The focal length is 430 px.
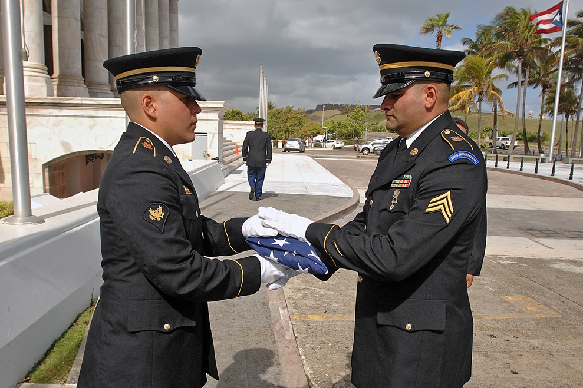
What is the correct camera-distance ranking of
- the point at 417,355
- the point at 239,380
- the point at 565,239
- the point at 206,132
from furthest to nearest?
the point at 206,132 → the point at 565,239 → the point at 239,380 → the point at 417,355

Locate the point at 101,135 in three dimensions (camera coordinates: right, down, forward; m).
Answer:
(-5.90, -1.83, 13.43)

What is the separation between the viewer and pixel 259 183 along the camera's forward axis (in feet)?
35.3

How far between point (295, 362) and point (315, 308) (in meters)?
1.28

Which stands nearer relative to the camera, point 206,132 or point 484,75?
point 206,132

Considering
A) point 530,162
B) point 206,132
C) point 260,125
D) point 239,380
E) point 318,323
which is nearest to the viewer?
point 239,380

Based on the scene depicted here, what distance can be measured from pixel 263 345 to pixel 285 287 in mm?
1675

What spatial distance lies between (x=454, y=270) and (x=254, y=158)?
30.1 ft

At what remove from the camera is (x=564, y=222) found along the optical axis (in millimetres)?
9934

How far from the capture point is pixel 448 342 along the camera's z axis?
74.1 inches

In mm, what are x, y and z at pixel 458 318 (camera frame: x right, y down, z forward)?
(746, 554, 1925)

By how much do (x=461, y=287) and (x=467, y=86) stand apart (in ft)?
125

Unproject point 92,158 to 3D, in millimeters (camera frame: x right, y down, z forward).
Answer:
(-7950, -1436, 17237)

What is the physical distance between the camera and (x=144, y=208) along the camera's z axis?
5.22 feet

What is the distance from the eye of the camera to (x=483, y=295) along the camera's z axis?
5242 millimetres

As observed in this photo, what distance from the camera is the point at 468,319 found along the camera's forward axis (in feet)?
6.62

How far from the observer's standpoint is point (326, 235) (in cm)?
189

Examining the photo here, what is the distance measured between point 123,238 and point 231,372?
6.52 ft

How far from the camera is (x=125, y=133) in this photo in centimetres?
191

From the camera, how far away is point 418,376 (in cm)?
186

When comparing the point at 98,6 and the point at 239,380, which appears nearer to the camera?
the point at 239,380

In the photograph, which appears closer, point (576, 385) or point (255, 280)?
point (255, 280)

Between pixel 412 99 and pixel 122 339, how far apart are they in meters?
1.64
